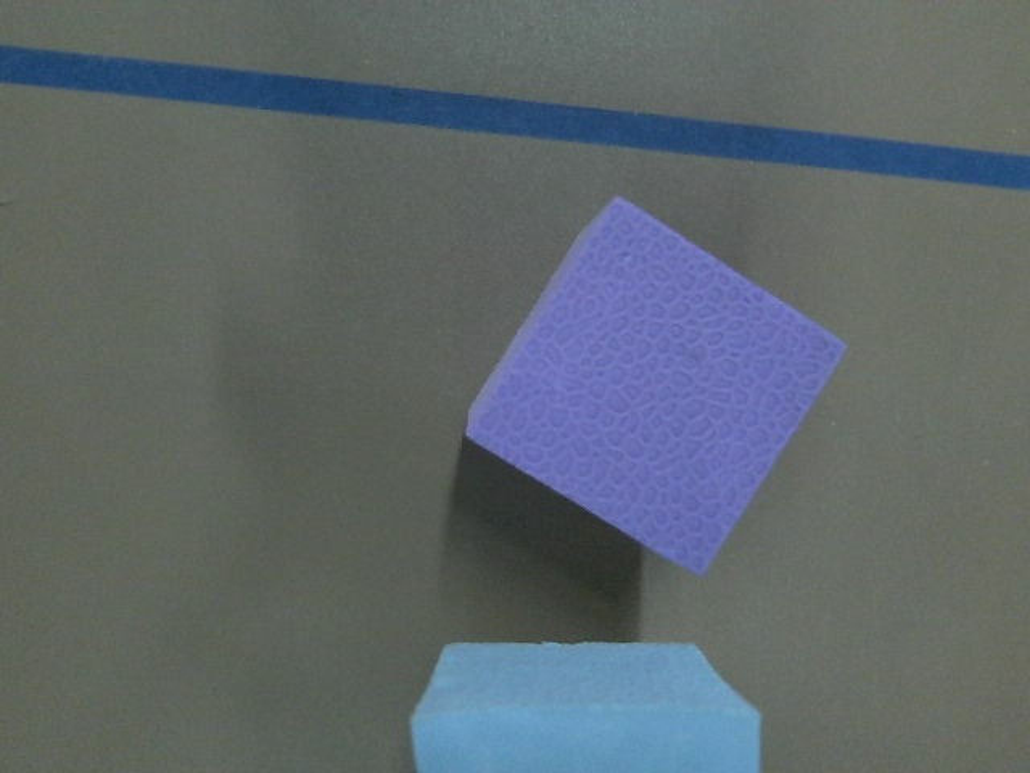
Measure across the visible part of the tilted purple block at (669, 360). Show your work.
Real size ≈ 6.0 cm
Edge pixels: (577, 504), (729, 268)
Size in the image = √((729 − 577)² + (504 − 268)²) = 281 px
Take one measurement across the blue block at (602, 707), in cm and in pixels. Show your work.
Real size ≈ 5.7 cm
Edge pixels: (416, 707), (753, 707)
Size in the image = 753 − 416 = 337 px
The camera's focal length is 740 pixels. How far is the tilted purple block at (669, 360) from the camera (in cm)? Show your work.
Depth = focal length × real size ÷ size in the image = 740 × 6.0 ÷ 281 = 15.8 cm
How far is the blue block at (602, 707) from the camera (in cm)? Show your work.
Depth = focal length × real size ÷ size in the image = 740 × 5.7 ÷ 337 = 12.5 cm
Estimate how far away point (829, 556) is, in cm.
22.7
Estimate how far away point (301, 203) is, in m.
0.21
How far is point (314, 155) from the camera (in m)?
0.21
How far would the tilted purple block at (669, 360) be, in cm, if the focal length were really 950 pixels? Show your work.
Depth = focal length × real size ÷ size in the image = 950 × 6.0 ÷ 281 = 20.3 cm
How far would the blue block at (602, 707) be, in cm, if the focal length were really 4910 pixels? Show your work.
Depth = focal length × real size ÷ size in the image = 4910 × 5.7 ÷ 337 = 83.0 cm
